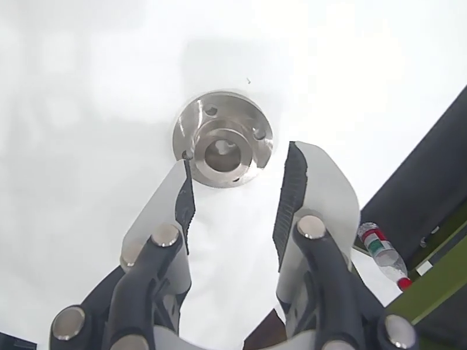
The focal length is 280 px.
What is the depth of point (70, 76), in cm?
14.6
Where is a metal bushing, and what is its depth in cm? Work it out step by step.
Location: (224, 136)
Edge pixels: (188, 105), (257, 174)
Span in pixels = √((257 − 188)² + (174 − 105)²) = 98 px
Actual span ≈ 5.3 cm
Distance from the camera = focal length × actual span / span in pixels = 280 × 5.3 / 98 = 15.1 cm
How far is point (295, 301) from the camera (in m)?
0.079
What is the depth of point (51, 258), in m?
0.202
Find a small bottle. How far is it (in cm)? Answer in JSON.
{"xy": [377, 245], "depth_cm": 76.1}
